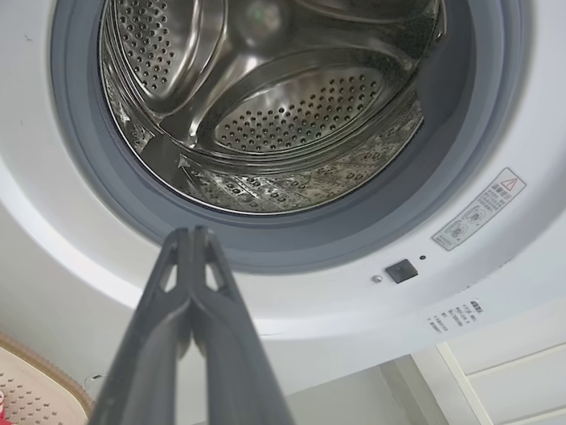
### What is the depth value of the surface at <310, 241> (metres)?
0.400m

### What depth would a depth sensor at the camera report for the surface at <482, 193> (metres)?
0.359m

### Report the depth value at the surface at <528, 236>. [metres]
0.367m

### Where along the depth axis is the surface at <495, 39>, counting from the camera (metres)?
0.286m

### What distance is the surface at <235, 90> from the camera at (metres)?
0.676m

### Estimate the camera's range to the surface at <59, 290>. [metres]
0.390m

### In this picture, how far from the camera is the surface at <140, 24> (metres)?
0.616m

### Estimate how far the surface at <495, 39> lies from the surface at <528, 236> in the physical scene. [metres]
0.166m

